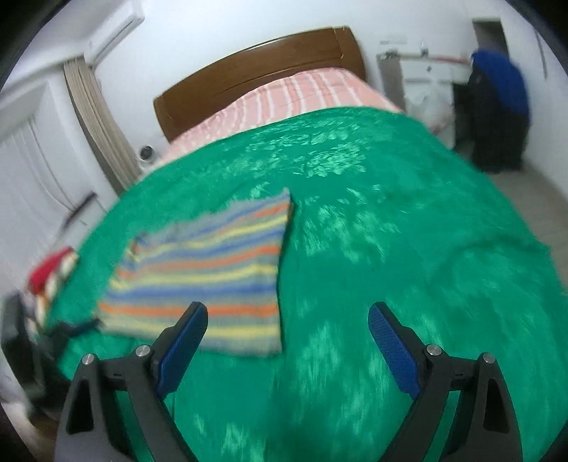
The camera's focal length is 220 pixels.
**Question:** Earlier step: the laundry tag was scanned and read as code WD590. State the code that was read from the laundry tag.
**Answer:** WD590

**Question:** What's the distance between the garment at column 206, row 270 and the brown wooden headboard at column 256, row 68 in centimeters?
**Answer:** 172.7 centimetres.

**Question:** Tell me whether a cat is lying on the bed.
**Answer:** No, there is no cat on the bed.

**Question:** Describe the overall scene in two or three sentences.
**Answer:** A bed with a patterned green cover and a brown wooden headboard fills most of a white-walled room. A multicoloured striped cloth item lies on the cover, and pink striped fabric is at the head of the bed. Black gripper fingers with blue tips reach in from the bottom of the view.

